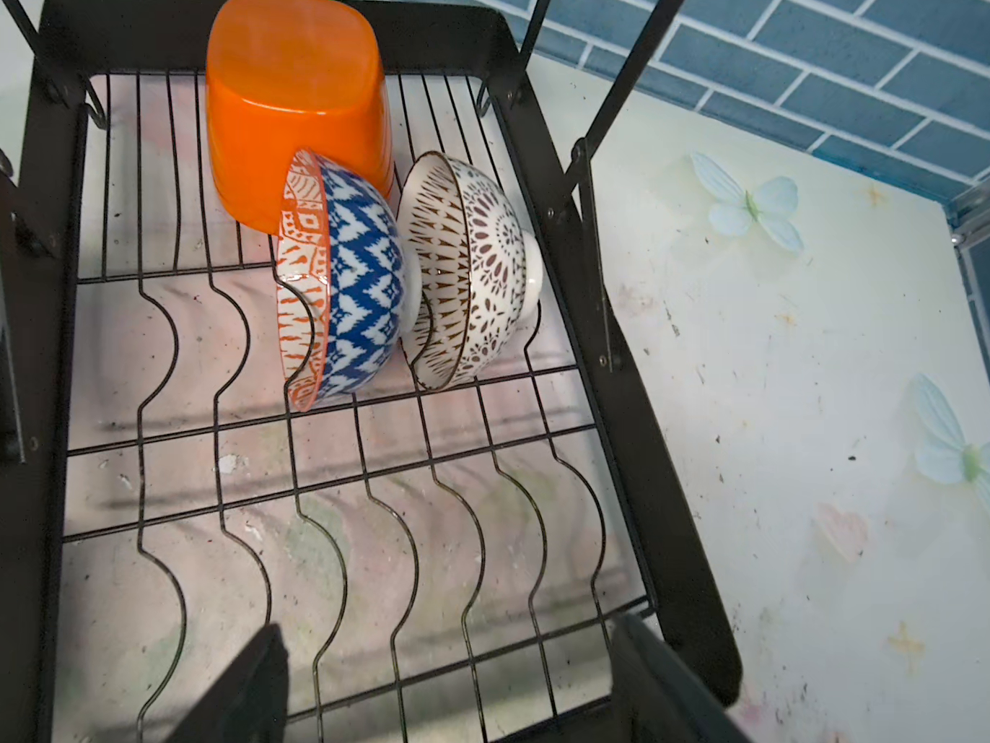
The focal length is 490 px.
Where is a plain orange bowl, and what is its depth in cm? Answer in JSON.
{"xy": [295, 68], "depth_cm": 24.0}
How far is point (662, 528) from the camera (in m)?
0.245
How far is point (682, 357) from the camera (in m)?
0.348
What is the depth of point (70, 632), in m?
0.224
